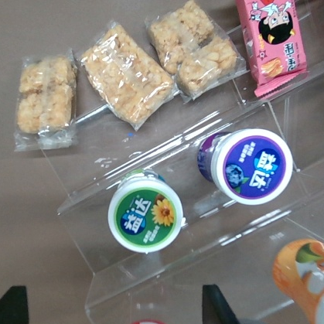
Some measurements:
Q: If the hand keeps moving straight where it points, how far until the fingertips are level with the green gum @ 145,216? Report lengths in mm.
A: Around 64 mm forward.
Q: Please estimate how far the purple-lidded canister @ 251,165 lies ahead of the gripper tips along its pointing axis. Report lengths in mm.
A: Approximately 63 mm.
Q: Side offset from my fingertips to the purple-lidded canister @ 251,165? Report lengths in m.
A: Around 0.09 m to the right.
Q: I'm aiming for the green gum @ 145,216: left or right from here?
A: My answer: right.
